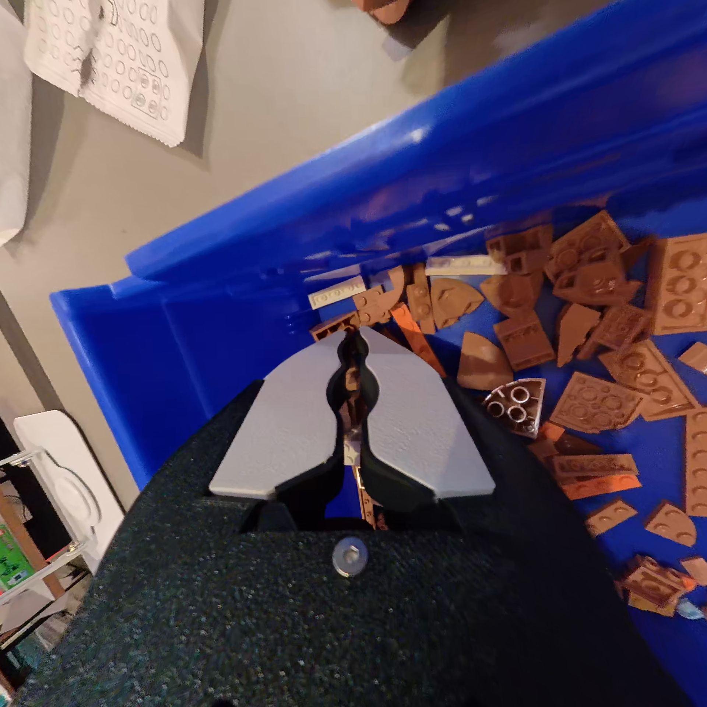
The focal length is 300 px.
distance camera to point <126, 446>: 8.9 cm
distance camera to point <602, 527>: 13.4 cm
distance camera to point <629, 661>: 4.2 cm
distance camera to point <439, 152>: 4.0 cm
distance camera to point <691, 695>: 11.8 cm
distance camera to point <384, 439>: 7.5 cm
point <471, 659> depth: 3.9 cm
